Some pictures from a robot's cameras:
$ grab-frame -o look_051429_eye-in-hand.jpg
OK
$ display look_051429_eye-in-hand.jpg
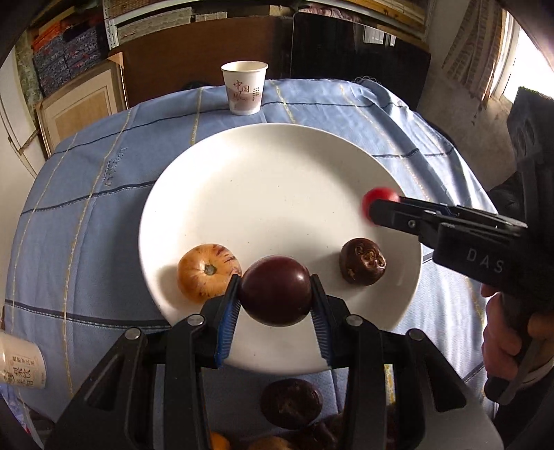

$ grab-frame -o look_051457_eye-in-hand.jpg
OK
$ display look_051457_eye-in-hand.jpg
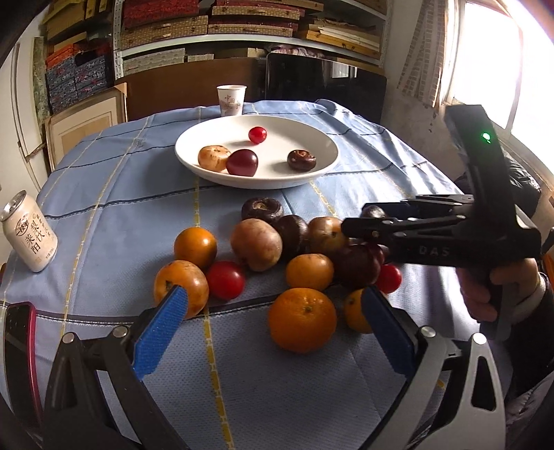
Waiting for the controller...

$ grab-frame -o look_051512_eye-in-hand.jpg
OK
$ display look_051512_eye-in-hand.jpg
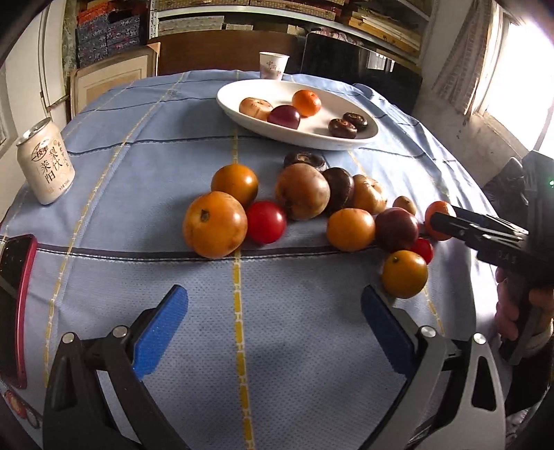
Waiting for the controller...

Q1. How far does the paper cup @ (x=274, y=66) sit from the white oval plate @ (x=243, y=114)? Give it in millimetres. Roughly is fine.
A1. 313

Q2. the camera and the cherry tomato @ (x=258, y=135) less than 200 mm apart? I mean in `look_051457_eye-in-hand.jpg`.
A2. No.

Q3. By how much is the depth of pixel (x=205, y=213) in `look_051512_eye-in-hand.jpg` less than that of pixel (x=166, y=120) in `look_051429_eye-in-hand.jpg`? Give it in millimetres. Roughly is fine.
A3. 174

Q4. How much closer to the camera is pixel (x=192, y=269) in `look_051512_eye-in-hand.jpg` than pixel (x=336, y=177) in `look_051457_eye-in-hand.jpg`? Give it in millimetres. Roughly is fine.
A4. 172

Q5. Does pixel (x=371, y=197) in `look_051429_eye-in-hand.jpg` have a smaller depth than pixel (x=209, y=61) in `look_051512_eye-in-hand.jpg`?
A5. Yes.

